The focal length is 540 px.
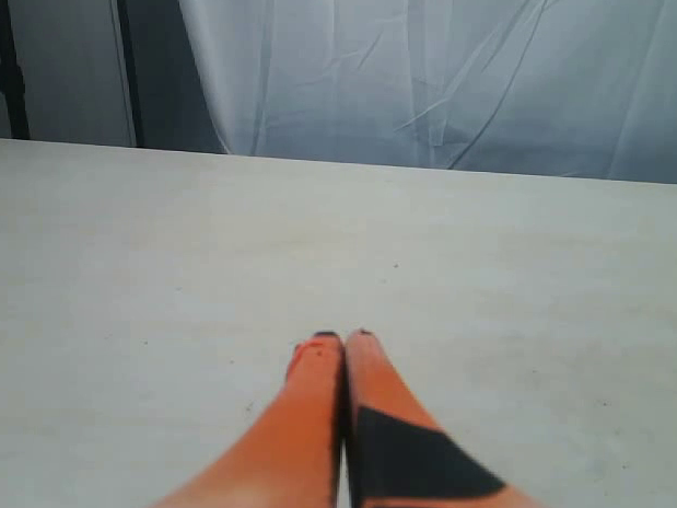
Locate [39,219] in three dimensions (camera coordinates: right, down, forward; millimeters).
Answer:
(-287, -34, 522)

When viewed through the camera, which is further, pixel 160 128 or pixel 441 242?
pixel 160 128

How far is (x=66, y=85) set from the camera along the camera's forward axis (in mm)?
1019

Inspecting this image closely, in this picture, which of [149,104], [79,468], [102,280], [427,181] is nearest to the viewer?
[79,468]

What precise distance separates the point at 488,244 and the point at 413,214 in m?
0.09

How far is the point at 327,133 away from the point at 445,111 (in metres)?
0.17

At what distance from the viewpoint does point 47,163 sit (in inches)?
24.79

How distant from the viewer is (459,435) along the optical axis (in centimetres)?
34.1

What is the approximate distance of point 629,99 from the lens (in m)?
0.71

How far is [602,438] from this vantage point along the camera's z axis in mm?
346

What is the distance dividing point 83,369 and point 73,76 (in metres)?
0.83

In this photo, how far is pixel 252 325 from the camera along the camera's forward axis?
0.41 metres

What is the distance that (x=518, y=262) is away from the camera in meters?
0.51

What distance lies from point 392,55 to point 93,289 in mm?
471

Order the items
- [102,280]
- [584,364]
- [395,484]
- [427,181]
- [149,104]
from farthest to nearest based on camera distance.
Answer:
[149,104] → [427,181] → [102,280] → [584,364] → [395,484]

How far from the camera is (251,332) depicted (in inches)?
16.02

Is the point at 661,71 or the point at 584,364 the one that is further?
the point at 661,71

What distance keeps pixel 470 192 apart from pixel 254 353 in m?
0.36

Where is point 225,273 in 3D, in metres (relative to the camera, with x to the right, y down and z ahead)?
(-0.097, 0.016, 0.467)

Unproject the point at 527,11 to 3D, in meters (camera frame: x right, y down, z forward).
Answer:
(0.234, -0.300, 0.658)

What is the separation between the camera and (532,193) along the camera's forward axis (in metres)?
0.64

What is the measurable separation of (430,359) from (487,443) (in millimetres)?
74

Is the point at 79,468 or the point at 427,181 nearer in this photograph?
the point at 79,468
